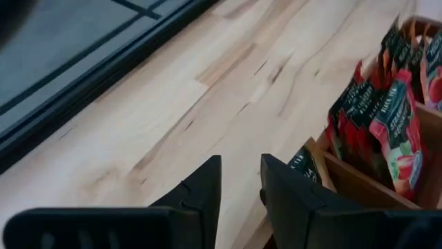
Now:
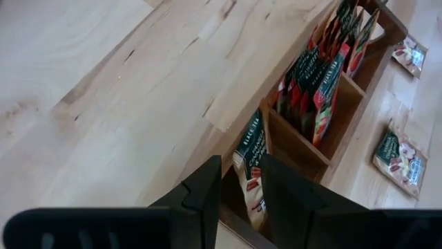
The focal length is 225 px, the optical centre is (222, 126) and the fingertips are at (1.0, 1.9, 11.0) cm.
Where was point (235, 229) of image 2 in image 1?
out of view
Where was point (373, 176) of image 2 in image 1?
out of view
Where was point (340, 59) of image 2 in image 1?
[400, 85]
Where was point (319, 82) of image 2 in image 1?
[377, 113]
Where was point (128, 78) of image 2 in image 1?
[187, 144]
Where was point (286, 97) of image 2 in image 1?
[341, 138]
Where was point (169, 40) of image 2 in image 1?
[222, 108]
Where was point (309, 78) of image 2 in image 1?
[365, 112]
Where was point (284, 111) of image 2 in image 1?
[346, 155]
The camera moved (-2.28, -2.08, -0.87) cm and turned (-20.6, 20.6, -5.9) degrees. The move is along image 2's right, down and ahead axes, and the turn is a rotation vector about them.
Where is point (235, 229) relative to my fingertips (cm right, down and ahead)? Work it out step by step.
Match in image 1: out of view, so can't triangulate
Depth by eye ≈ 12.1 cm
Right of the camera = (x - centre x) × depth / focal length = (235 - 222) × 12.1 / 225 = 0.7 cm
Down from the camera = (y - centre y) × depth / focal length = (229 - 126) × 12.1 / 225 = 5.5 cm
From the fingertips = (right, down, depth) - fingertips = (0.7, 5.5, 12.1) - (1.0, 1.9, 11.0) = (-0.3, 3.6, 1.1) cm
Would the fingertips close on that exact spot? no
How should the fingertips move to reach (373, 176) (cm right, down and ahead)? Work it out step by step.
Match in image 1: out of view, so can't triangulate
Depth by eye ≈ 24.4 cm
Right of the camera ≈ 16.6 cm
Down from the camera ≈ 5.5 cm
From the fingertips = (right, down, depth) - fingertips = (16.6, 5.5, 24.4) - (1.0, 1.9, 11.0) = (15.6, 3.6, 13.4) cm
Would the fingertips close on that exact spot? no
